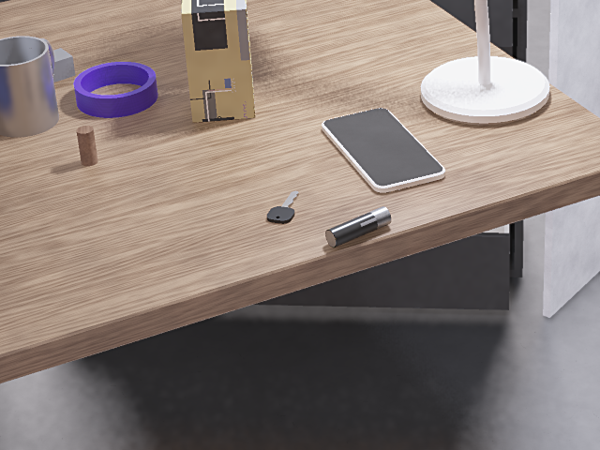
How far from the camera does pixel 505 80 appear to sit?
172.7 centimetres

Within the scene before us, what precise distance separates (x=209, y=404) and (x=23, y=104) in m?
0.99

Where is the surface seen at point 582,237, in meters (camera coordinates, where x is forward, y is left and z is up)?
(2.738, -0.486, -0.022)

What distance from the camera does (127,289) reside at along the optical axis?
1453 millimetres

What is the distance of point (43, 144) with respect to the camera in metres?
1.70

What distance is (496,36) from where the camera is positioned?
244.2cm

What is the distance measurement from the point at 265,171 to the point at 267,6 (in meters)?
0.41

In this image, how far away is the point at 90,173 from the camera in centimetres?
164.0

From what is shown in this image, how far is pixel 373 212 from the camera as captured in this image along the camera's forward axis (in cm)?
150.7

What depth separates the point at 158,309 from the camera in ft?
4.68

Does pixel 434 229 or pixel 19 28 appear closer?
pixel 434 229

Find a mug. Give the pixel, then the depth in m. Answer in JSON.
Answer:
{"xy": [26, 86], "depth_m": 1.690}

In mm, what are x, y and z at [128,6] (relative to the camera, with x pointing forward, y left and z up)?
(2004, 215, 275)

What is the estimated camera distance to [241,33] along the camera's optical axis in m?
1.67

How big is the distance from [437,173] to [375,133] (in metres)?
0.11

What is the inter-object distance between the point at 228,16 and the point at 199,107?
0.11m

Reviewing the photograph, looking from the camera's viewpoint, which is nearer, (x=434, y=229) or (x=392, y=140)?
(x=434, y=229)

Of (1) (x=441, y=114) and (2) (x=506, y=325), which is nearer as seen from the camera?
(1) (x=441, y=114)
